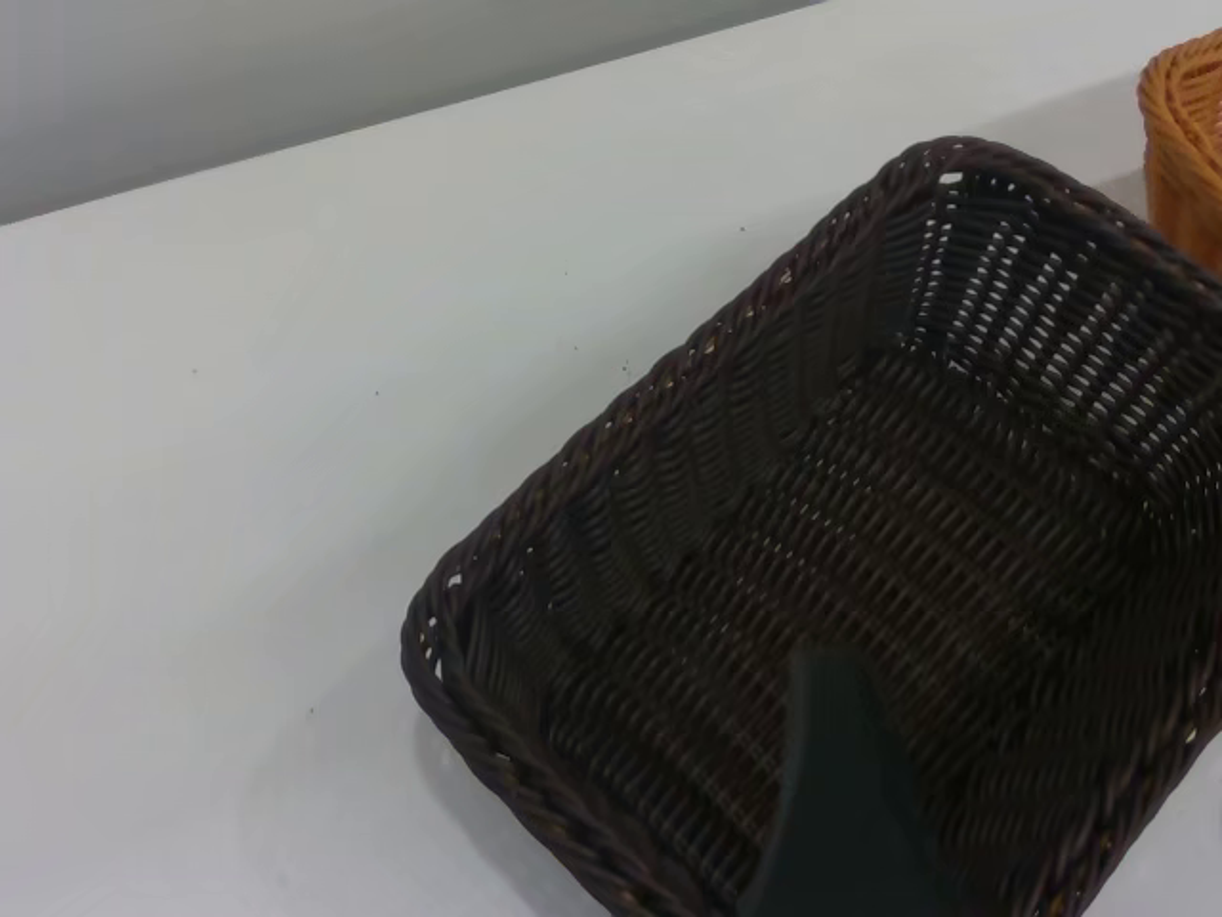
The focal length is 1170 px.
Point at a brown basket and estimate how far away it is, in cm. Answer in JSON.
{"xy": [930, 453], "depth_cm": 48.5}
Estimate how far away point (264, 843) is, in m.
0.42
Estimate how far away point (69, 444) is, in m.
0.51
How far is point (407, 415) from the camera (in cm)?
51.4
